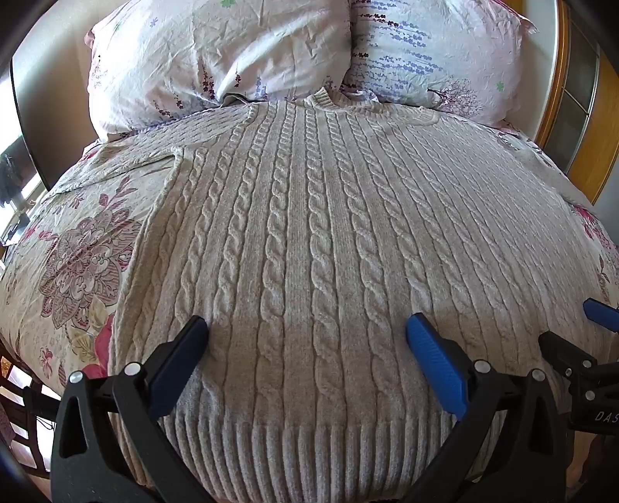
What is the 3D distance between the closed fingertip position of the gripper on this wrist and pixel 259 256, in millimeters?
44

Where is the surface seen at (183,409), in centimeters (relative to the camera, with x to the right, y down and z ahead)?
(-5.8, 7.2, 8.1)

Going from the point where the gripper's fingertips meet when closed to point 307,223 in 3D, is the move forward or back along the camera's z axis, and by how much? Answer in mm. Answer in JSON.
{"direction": "forward", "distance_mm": 22}

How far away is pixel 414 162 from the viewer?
0.698 ft

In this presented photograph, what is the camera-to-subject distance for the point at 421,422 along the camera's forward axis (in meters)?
0.08

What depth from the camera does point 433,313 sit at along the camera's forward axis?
4.39 inches

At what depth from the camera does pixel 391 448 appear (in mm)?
71

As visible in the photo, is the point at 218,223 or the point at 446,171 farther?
the point at 446,171

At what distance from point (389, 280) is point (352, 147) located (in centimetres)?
16.1

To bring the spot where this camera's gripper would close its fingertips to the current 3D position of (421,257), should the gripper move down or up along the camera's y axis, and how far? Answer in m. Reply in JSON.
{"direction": "up", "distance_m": 0.032}

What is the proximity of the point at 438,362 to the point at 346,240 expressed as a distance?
3.55 inches

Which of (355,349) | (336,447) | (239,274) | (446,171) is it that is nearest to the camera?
(336,447)

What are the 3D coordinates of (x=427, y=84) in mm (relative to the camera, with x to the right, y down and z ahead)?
(223, -316, 320)

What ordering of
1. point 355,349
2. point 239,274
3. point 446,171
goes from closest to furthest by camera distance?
point 355,349 → point 239,274 → point 446,171

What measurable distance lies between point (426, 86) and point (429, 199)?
0.33 m

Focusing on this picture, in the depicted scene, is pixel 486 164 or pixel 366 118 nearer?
pixel 486 164

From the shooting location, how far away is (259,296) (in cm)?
12.1

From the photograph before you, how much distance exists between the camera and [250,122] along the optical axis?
28.1cm

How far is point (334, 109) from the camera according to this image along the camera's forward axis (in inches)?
12.26

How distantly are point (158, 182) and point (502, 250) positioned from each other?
31.7 centimetres

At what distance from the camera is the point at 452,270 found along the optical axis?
12.9 centimetres

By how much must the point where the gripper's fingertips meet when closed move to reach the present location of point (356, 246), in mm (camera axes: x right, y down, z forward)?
(29, -39, 10)

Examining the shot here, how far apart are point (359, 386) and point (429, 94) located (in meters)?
0.49

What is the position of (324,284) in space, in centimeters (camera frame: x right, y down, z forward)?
(0.9, 1.7, 12.4)

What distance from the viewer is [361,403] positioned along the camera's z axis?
86mm

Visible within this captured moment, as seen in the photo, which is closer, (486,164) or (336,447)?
(336,447)

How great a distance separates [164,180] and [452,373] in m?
0.27
